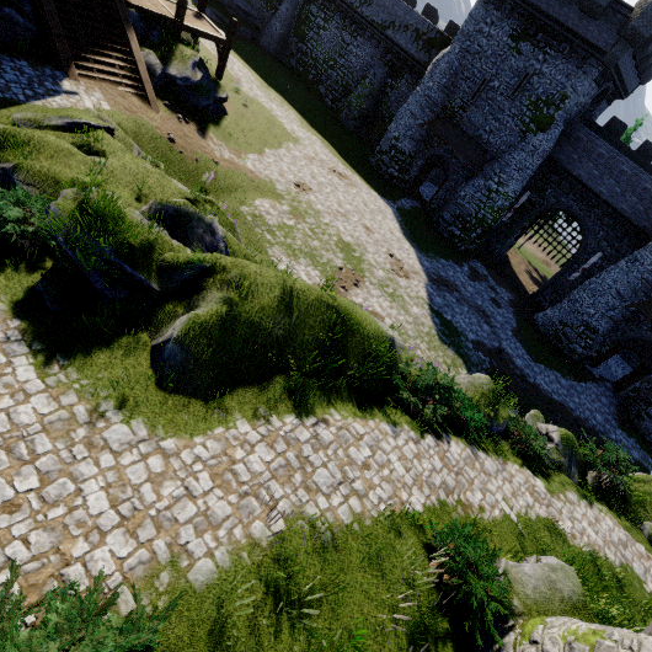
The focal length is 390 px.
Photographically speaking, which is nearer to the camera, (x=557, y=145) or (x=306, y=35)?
(x=557, y=145)

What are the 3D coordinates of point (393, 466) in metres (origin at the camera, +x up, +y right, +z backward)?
(-3.37, 1.63, -9.30)

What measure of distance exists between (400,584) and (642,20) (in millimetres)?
30360

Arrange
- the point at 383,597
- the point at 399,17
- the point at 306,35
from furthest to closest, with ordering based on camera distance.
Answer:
the point at 306,35
the point at 399,17
the point at 383,597

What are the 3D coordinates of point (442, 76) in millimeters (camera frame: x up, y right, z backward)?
(18558, 8754, -29007)

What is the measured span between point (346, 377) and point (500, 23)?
29.0 m

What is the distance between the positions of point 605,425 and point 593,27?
2375 cm

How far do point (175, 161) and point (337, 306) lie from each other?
37.2 feet

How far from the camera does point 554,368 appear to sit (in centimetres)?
2474

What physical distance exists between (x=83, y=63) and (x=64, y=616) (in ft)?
63.1

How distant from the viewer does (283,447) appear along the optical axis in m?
8.22

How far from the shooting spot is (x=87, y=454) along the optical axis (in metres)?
6.72

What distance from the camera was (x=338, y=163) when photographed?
1162 inches

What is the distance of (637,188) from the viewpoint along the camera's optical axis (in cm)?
2542

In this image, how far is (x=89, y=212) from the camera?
8.67m

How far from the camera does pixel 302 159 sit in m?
26.5

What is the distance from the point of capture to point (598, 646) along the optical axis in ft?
19.8

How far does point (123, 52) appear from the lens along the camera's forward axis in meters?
18.3

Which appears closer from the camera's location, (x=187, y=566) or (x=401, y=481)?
(x=187, y=566)

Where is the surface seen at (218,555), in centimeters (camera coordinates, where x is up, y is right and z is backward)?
(-369, -171, -641)

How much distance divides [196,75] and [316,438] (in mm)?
20100

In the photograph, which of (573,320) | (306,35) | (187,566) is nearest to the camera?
(187,566)
